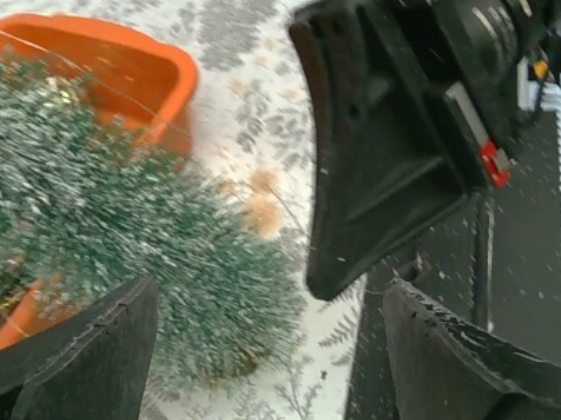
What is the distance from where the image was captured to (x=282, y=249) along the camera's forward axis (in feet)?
1.637

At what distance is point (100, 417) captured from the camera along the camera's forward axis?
0.334 ft

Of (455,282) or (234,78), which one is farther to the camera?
(234,78)

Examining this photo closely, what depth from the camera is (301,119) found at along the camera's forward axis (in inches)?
22.82

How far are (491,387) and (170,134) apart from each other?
0.434 meters

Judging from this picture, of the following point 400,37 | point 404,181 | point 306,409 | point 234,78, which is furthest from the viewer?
point 234,78

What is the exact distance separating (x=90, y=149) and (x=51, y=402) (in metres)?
0.163

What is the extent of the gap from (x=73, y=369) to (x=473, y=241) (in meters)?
0.436

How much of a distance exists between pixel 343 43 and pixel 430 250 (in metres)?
0.305

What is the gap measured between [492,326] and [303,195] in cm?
20.8

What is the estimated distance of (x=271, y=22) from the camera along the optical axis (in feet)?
2.202

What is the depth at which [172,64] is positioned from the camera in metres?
0.506

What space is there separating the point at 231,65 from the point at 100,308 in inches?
22.07

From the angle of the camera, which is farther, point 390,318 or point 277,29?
point 277,29

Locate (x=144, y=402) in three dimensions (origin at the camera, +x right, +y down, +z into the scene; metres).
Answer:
(-0.117, 0.165, 0.455)

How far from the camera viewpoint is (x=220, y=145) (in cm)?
57.9

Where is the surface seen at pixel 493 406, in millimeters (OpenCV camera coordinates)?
(30, 27, 74)

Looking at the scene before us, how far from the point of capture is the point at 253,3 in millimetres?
696

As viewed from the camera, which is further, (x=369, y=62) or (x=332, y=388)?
(x=332, y=388)

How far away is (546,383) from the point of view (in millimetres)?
79

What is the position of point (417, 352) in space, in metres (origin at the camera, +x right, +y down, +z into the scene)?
(0.029, 0.030, 0.114)

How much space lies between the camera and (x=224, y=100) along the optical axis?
61.5cm

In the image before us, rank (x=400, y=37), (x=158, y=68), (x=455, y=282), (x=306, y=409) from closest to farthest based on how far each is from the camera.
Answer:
(x=400, y=37) < (x=306, y=409) < (x=455, y=282) < (x=158, y=68)
